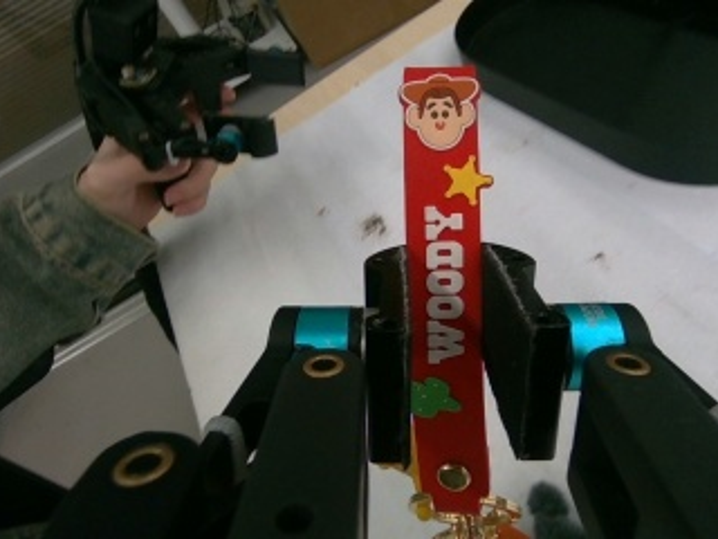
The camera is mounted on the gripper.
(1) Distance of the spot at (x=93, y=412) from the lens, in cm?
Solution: About 129.6 centimeters from the camera.
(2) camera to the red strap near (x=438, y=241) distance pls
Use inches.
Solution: 3.9 inches or so.
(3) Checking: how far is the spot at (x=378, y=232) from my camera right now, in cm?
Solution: The spot at (x=378, y=232) sits about 35.6 centimeters away.
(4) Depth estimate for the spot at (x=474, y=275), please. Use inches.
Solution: About 3.9 inches.
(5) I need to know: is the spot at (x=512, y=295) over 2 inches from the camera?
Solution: Yes.
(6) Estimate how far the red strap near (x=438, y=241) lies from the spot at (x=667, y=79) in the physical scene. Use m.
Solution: The distance is about 0.329 meters.
